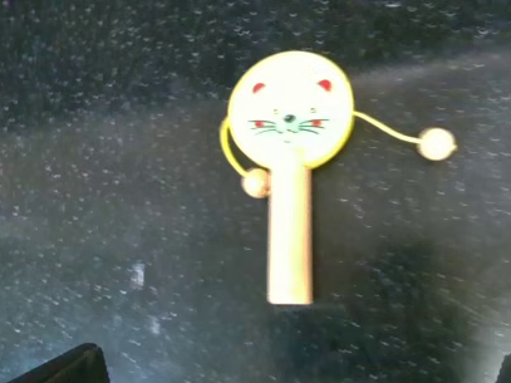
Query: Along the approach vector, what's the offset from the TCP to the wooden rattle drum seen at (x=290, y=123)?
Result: 8.8cm
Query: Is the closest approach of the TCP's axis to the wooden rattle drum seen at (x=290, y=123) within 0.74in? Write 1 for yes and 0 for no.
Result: 0
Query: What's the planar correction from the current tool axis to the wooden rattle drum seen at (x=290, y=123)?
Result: 0.6cm to the left, then 3.4cm up
